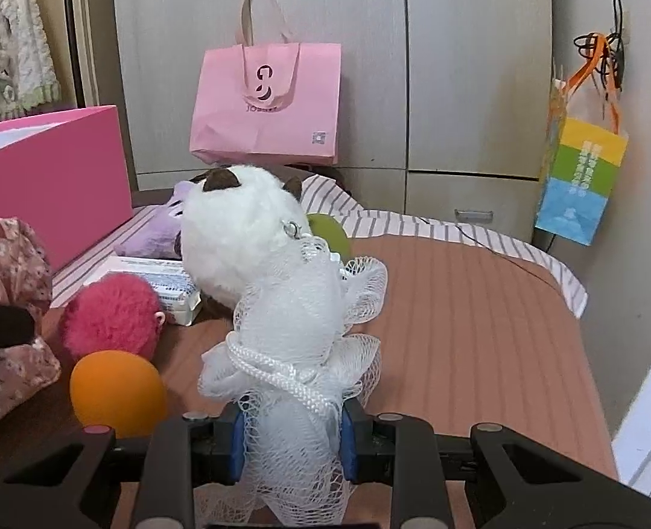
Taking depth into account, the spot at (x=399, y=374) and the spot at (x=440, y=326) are 5 cm apart.
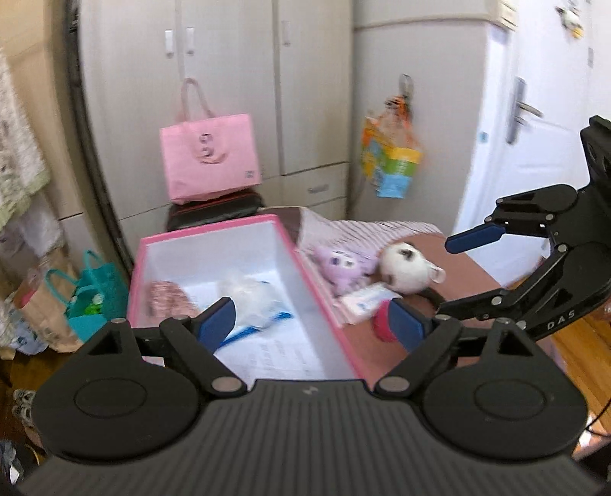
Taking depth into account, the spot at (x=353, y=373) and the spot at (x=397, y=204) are 93 cm apart.
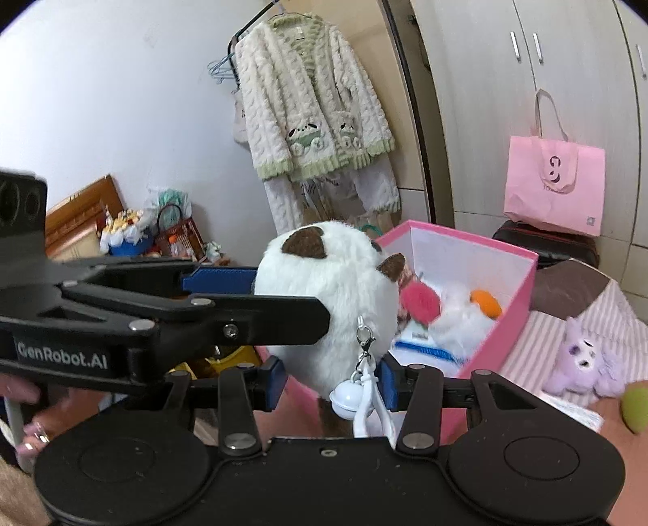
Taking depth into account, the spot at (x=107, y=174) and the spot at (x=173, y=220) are 41 cm apart.
